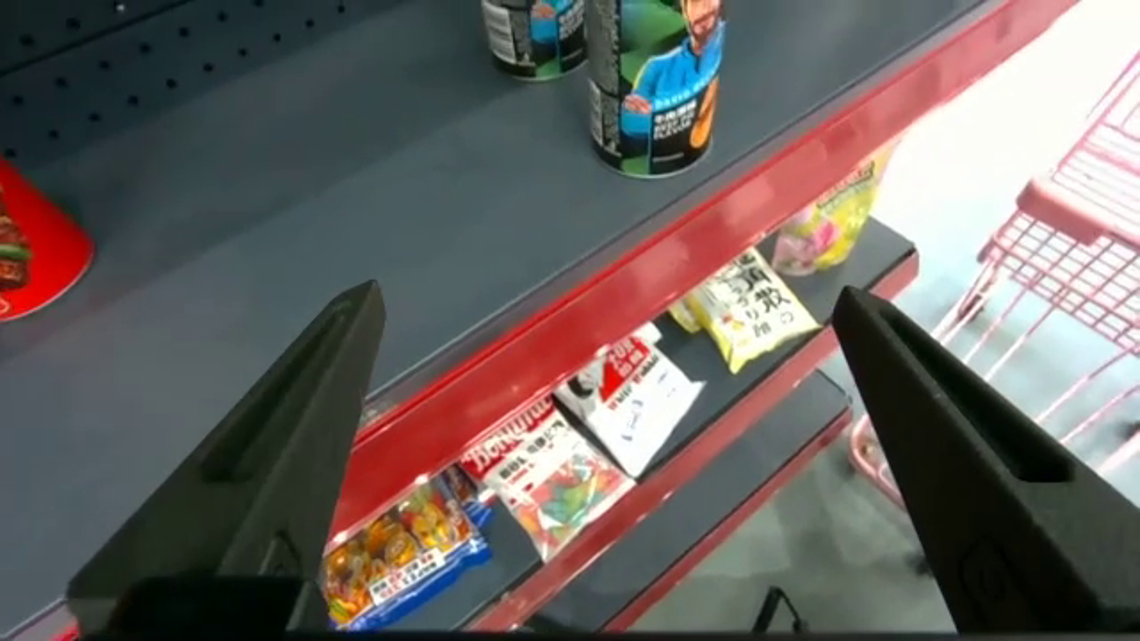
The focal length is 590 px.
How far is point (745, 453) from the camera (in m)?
1.066
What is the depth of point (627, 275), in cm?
29.3
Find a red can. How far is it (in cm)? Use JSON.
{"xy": [45, 243], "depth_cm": 29.5}
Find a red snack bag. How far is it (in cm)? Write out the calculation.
Pixel: (556, 481)
Edges: (506, 507), (584, 438)
Apparent span = sqrt((584 - 506)**2 + (507 - 438)**2) = 104 px
True span ~ 11.0 cm
Distance = focal length * true span / apparent span = 590 * 11.0 / 104 = 62.4 cm
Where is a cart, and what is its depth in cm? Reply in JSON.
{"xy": [1082, 241], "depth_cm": 55.8}
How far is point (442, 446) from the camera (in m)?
0.272
